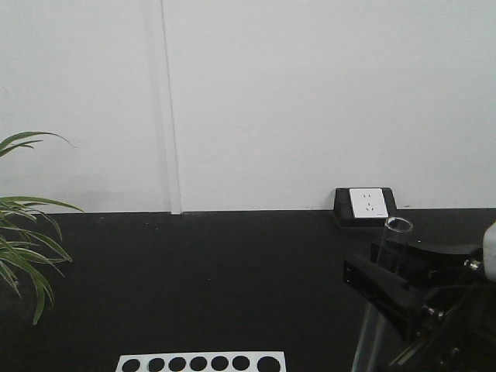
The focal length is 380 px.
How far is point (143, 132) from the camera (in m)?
0.956
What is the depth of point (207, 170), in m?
1.004
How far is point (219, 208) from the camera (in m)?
1.049
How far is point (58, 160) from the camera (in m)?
0.994
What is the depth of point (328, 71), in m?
0.900
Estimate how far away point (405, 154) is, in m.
1.002
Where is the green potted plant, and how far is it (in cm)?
(27, 251), 65.4 cm
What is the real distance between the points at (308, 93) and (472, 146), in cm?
45.1
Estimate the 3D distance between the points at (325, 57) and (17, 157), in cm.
81.1
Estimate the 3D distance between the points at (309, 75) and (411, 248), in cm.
68.9
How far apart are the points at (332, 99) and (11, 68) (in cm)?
75.8
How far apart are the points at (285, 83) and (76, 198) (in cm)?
63.7
